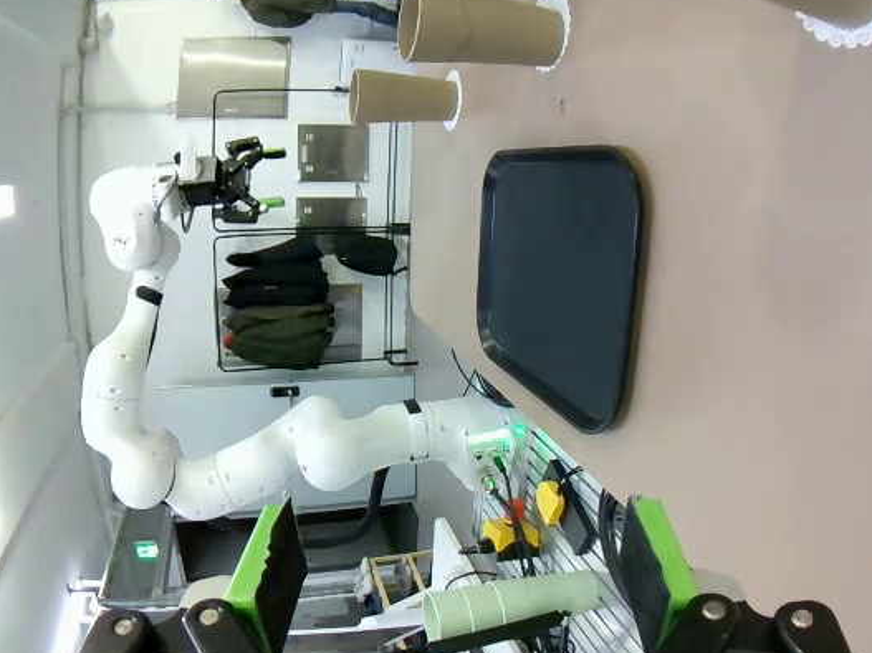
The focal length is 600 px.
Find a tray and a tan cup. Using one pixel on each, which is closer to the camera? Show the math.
Tray: at (563, 207), depth ≈ 58.4 cm
Tan cup: at (449, 25), depth ≈ 50.3 cm
Comparison: 50.3 < 58.4
Closer: tan cup
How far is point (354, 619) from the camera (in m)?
3.476
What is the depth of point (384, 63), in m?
3.893
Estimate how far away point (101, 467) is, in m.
3.966
